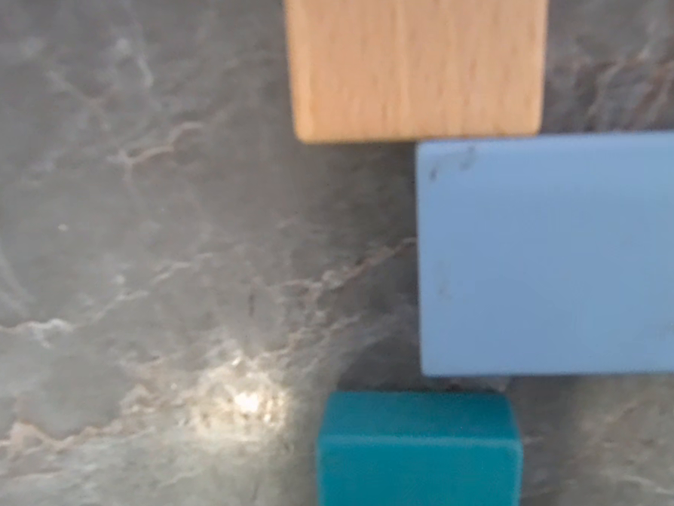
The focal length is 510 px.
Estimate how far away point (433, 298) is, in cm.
6.5
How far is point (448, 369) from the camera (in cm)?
6.8
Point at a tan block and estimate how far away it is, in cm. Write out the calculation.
Location: (414, 3)
Edges: (285, 6), (547, 6)
Span in the image = 547 − 285 = 262 px
Physical span ≈ 2.9 cm
Distance from the camera = focal length × physical span / span in the image = 510 × 2.9 / 262 = 5.6 cm
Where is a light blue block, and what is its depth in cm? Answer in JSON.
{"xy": [656, 253], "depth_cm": 6.3}
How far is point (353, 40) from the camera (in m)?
0.057
